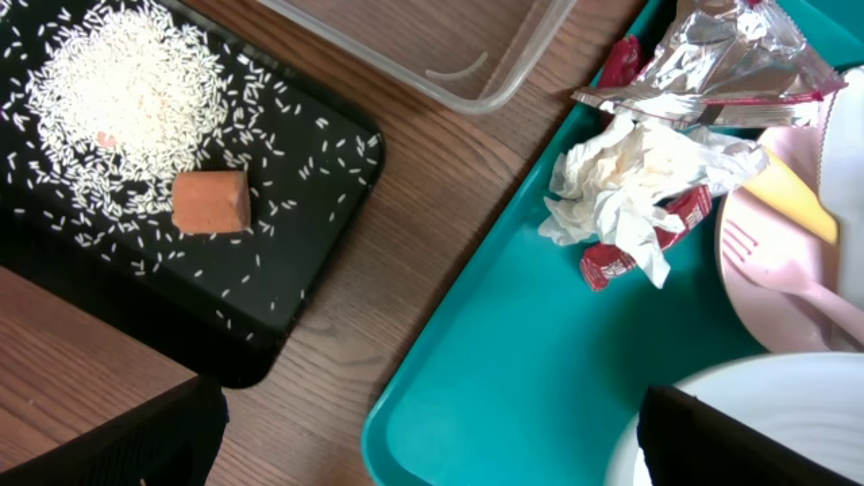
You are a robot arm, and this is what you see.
To carry the orange cube near x=211, y=200 over to the red sachet near x=609, y=263, should the arm head toward the left side of the frame? Answer: no
Which has less clearance from the photo's bottom edge, the foil wrapper or the red sachet near x=609, y=263? Answer: the red sachet
If this picture were projected onto a translucent screen, which side would the foil wrapper be on for someone watching from behind it: right or left? Answer: left
For a vector drawn from the foil wrapper to the orange cube near x=211, y=200 in image coordinates, does its horizontal component point left or right? Answer: left
